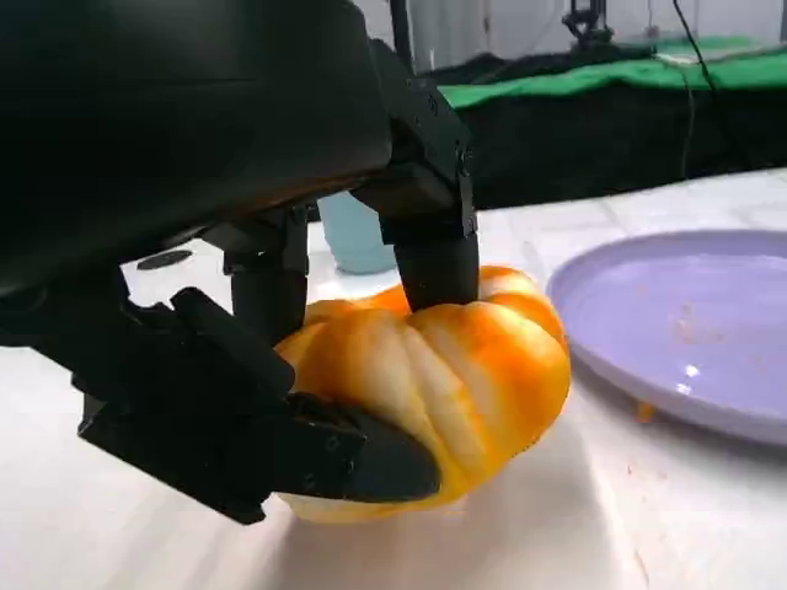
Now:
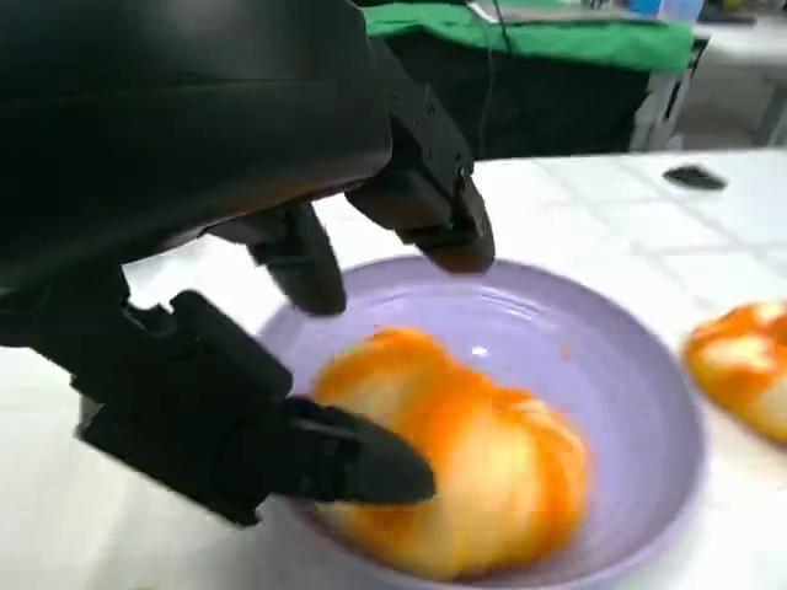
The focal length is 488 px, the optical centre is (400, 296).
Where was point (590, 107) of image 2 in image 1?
out of view
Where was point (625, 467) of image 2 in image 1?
out of view
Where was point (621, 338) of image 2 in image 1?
out of view
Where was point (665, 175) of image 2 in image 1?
out of view
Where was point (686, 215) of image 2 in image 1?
out of view
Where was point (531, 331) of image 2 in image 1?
out of view
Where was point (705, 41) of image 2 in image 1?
out of view
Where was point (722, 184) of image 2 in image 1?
out of view
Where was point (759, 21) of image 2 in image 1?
out of view
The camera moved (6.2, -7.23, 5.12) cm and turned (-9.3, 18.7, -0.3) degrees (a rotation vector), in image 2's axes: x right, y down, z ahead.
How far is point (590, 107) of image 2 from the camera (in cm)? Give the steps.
Match in image 1: out of view, so can't triangulate
Depth by eye ≈ 79.4 cm
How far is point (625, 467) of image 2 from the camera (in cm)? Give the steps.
Match in image 1: out of view, so can't triangulate
Depth by eye ≈ 19.7 cm
